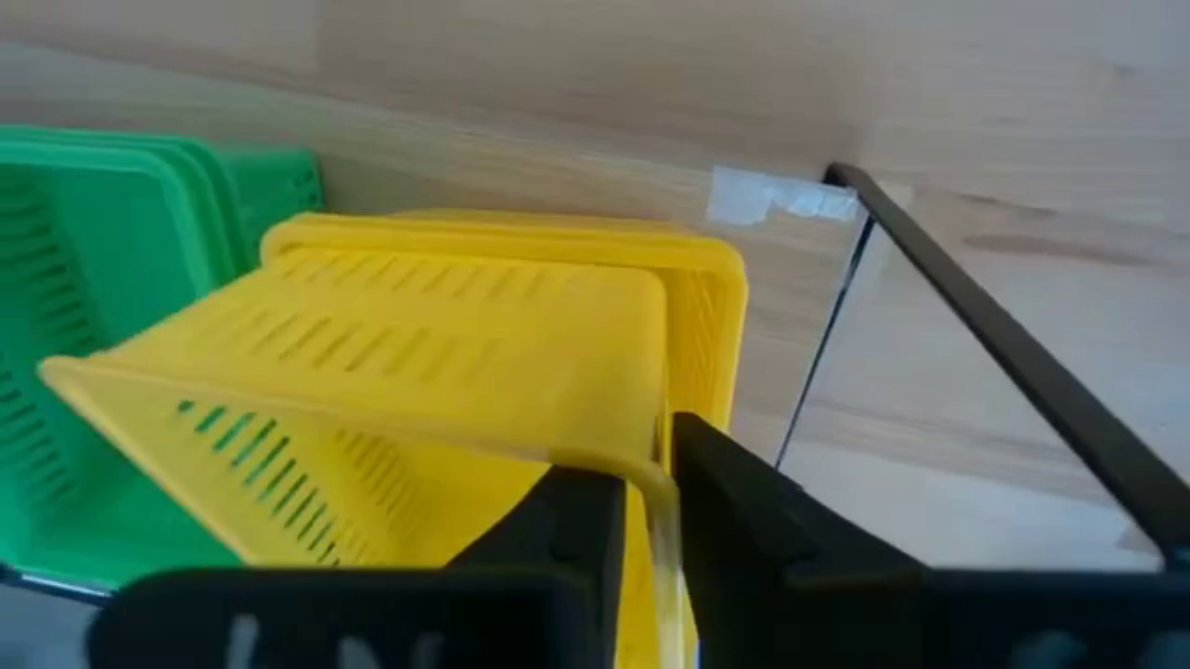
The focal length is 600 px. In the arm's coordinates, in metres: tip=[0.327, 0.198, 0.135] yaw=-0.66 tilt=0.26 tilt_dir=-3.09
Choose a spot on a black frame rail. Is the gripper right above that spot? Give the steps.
Black frame rail: at (1146, 485)
Going straight down, the gripper lands at: (690, 230)
Offset right in the picture ≈ 0.060 m
Offset up in the picture ≈ 0.021 m, ignoring height (the point only appears below the landing spot because of the viewpoint)
Picture right, in the arm's axes = (cos(yaw), sin(yaw)) = (cos(-0.66), sin(-0.66)) = (0.790, -0.613)
Picture up, in the arm's axes = (-sin(yaw), cos(yaw)) = (0.613, 0.790)
Move = offset right × picture right + offset up × picture up = 0.060 × (0.790, -0.613) + 0.021 × (0.613, 0.790) = (0.060, -0.020) m
Target = tip + move = (0.327, 0.198) + (0.060, -0.020) = (0.387, 0.178) m
Distance to move = √(0.060² + (-0.020)²) = 0.063 m
Lined up (within 0.02 m)? 0.063 ≥ 0.02, so no
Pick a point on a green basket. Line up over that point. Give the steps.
Green basket: at (138, 212)
Going straight down, the gripper lands at: (690, 230)
Offset right in the picture ≈ -0.200 m
Offset up in the picture ≈ 0.000 m
Picture right, in the arm's axes = (cos(yaw), sin(yaw)) = (cos(-0.66), sin(-0.66)) = (0.790, -0.613)
Picture up, in the arm's axes = (-sin(yaw), cos(yaw)) = (0.613, 0.790)
Move = offset right × picture right + offset up × picture up = -0.200 × (0.790, -0.613) + 0.000 × (0.613, 0.790) = (-0.158, 0.123) m
Target = tip + move = (0.327, 0.198) + (-0.158, 0.123) = (0.169, 0.321) m
Distance to move = √((-0.158)² + 0.123²) = 0.200 m
Lined up to begin with (within 0.02 m)? 0.200 ≥ 0.02, so no
